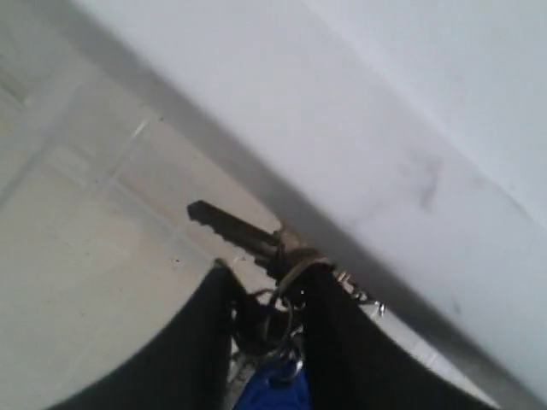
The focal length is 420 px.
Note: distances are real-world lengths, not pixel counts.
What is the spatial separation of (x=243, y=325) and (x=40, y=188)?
0.626 ft

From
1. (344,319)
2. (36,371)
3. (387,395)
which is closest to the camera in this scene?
(387,395)

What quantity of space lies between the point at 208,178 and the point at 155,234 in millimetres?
49

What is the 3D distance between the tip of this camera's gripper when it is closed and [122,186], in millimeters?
170

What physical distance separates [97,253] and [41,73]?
110mm

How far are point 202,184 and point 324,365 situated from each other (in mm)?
210

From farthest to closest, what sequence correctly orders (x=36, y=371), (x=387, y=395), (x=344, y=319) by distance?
(x=36, y=371) → (x=344, y=319) → (x=387, y=395)

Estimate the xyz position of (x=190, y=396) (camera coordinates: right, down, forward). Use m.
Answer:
(-0.012, 0.030, 0.061)

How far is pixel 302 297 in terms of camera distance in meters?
0.106

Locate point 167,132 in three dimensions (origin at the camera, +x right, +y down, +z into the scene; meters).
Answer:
(-0.067, -0.035, 0.270)

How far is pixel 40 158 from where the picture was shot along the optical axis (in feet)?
0.812

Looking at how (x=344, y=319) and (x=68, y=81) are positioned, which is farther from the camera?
(x=68, y=81)

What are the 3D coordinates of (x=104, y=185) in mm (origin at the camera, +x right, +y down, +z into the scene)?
(-102, -1, 257)

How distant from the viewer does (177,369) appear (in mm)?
70

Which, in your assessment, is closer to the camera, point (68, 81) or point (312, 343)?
point (312, 343)

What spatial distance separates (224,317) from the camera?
9.5 centimetres

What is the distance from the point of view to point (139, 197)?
0.861 ft

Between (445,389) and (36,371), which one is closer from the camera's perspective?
(445,389)

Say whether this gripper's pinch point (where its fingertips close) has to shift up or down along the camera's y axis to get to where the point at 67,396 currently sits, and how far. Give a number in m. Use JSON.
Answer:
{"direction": "down", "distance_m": 0.087}

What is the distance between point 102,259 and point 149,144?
0.075 m

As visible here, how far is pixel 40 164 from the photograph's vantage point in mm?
247

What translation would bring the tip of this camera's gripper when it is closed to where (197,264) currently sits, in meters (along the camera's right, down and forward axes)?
(-0.048, 0.017, 0.150)

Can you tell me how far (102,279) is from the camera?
0.827 ft

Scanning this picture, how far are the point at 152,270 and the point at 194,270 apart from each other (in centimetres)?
2.6

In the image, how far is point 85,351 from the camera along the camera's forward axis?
24.6cm

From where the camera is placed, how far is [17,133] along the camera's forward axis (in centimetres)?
24.5

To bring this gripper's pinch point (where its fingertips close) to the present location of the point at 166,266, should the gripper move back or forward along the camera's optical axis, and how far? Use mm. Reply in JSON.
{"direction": "forward", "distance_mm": 144}
